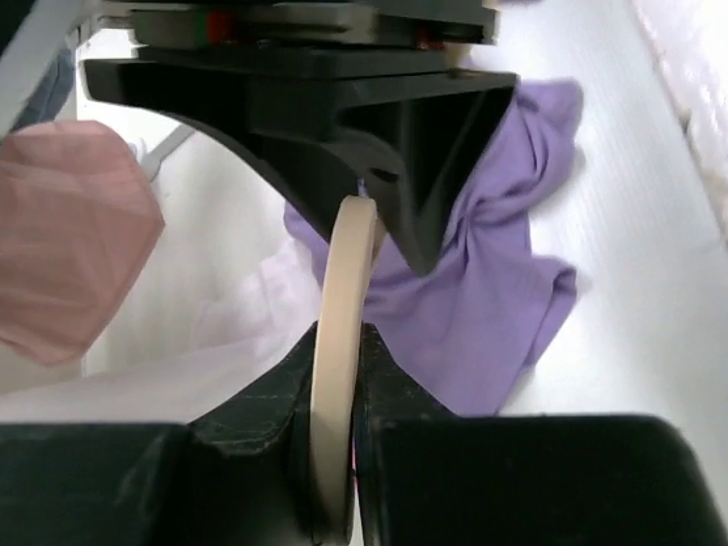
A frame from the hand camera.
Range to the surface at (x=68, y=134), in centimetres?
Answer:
27.9 centimetres
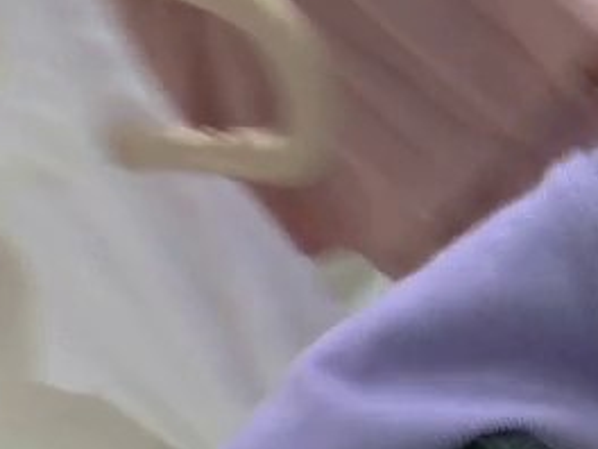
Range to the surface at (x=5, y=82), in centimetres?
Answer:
35.2 centimetres
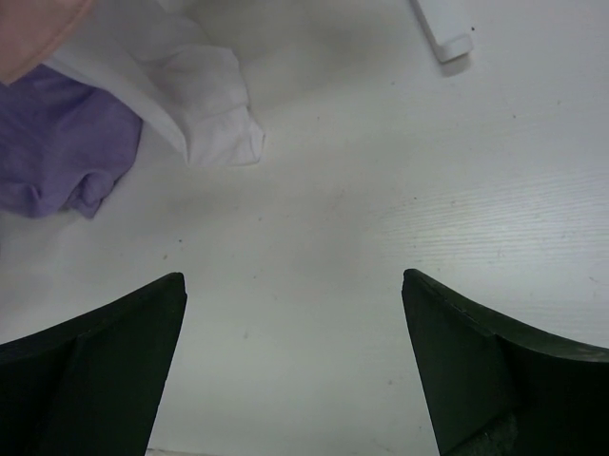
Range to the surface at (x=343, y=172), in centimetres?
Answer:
39.4 centimetres
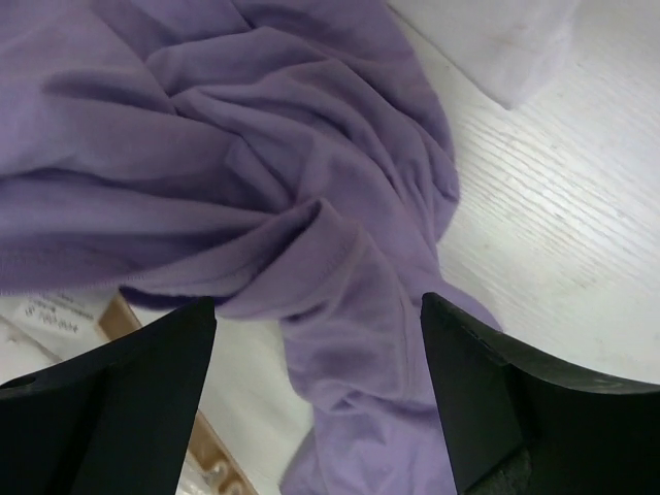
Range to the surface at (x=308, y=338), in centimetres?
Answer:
23.2 centimetres
